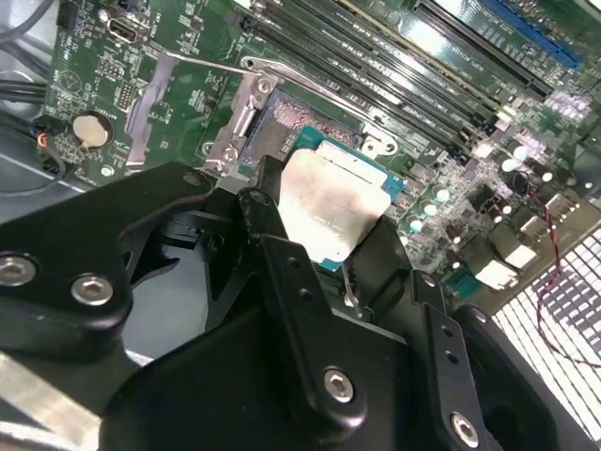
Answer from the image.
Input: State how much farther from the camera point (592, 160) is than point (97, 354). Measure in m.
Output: I'd say 0.156 meters.
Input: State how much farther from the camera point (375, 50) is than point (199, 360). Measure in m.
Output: I'd say 0.130 meters.
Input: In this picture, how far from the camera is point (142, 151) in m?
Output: It's roughly 0.177 meters from the lens.
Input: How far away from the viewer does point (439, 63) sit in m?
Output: Roughly 0.198 meters from the viewpoint.
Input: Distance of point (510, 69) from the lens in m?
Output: I'd say 0.193 meters.
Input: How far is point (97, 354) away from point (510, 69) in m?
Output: Around 0.220 meters, point to point.
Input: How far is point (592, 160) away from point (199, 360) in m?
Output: Somewhere around 0.252 meters.
